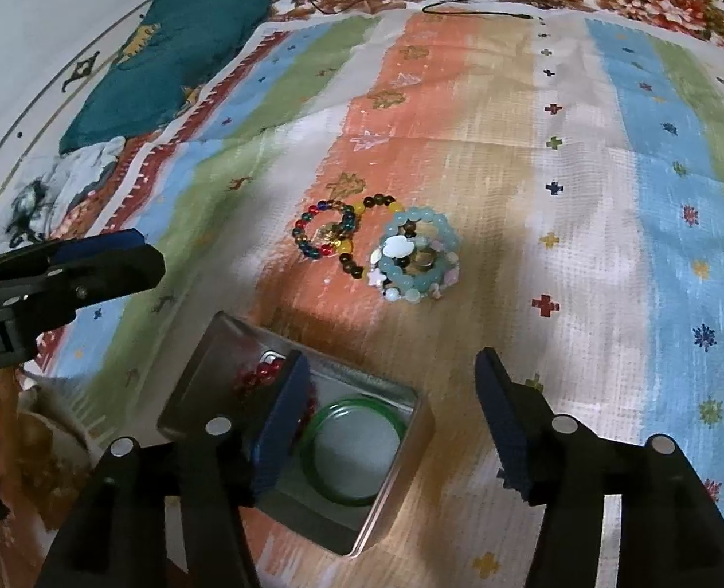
Tell me the distance from the viewpoint to the metal tin at (396, 477). (in centimetres) Digits only.

14.3

Using depth, how far is the striped cloth at (657, 196) from the metal tin at (396, 477) in centimetres? Digits only.

30.1

I'm wondering how far pixel (527, 433) is from pixel (159, 338). (in centimetres) Digits only.

31.5

If you measured straight from pixel (250, 529) to pixel (202, 411) with a ruler, what would you get in centimetres? Digits only.

8.9

the depth at the striped cloth at (657, 196) in centimetres? Digits only.

21.8

Tell me the distance from the viewpoint to pixel (546, 32). (in centimetres) Digits only.

37.8

Is it pixel (250, 529) or pixel (527, 433) that's closer to the camera?

pixel (527, 433)

